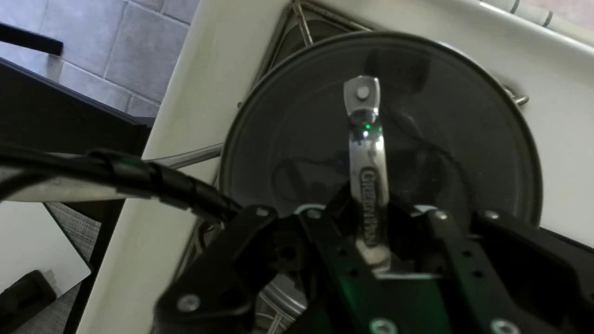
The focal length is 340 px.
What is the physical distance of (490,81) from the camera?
184 millimetres

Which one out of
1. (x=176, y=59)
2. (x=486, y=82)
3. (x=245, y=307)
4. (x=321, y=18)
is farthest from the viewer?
(x=176, y=59)

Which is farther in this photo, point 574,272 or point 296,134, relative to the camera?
point 296,134

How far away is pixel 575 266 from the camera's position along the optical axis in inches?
3.86

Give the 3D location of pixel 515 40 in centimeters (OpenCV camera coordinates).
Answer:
(17.5, -10.4, 27.7)

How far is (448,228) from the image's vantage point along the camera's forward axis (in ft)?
0.368

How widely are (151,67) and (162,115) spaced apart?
1.060 meters

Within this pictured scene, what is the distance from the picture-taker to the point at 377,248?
0.329 ft

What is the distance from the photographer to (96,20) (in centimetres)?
125.2

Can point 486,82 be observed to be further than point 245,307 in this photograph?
Yes

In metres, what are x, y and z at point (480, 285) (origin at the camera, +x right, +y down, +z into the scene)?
(0.044, 0.028, 0.082)

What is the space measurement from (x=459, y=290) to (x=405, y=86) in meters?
0.134

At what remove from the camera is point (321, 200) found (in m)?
0.199

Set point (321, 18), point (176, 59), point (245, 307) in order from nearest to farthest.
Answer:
point (245, 307)
point (321, 18)
point (176, 59)

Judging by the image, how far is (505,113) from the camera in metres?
0.184

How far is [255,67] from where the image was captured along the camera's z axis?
1.017ft

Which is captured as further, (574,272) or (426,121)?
(426,121)

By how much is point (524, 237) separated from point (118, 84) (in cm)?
142.4

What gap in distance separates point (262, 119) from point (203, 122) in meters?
0.144

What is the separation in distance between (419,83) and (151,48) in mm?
1268

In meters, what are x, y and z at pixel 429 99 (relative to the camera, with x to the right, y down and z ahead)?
(0.073, -0.039, 0.190)

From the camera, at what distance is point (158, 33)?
4.023 ft

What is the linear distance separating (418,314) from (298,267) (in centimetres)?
4.0
